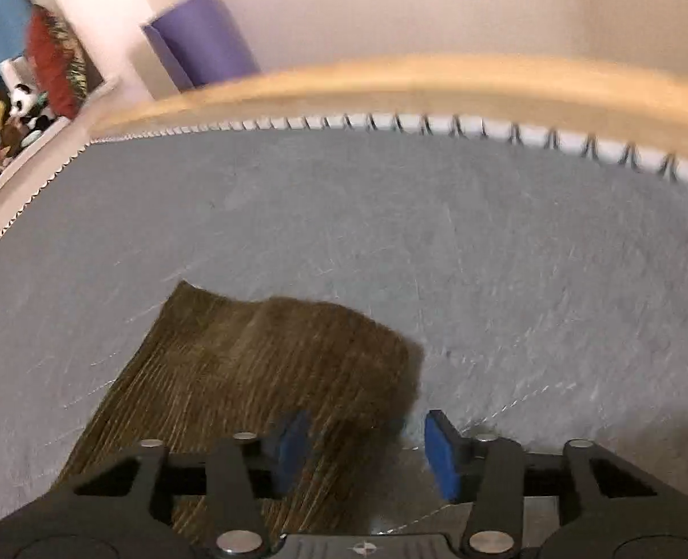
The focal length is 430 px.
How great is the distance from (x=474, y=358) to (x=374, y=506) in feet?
0.246

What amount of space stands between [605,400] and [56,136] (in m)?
1.436

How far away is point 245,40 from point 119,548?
1.183 m

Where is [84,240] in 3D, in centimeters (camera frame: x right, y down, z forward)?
(-34.0, -5.7, 48.4)

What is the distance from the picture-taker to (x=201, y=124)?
2.017ft

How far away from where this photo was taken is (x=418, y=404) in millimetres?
170

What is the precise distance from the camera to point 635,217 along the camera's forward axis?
192mm

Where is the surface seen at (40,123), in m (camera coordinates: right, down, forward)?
(-1.013, -0.543, 1.089)

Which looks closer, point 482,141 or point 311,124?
point 482,141

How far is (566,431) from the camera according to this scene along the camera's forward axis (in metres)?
0.136

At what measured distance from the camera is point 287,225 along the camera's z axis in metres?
0.303

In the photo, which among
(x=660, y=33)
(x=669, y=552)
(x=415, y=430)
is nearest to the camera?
(x=669, y=552)

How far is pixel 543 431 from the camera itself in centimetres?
14.0

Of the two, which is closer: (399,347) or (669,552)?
(669,552)

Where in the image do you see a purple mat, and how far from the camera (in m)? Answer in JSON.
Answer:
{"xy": [198, 38], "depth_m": 0.923}

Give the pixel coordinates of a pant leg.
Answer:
[267, 368]

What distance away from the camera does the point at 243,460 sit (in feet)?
0.271

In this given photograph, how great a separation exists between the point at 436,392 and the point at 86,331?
302 millimetres

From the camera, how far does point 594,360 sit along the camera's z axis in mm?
150
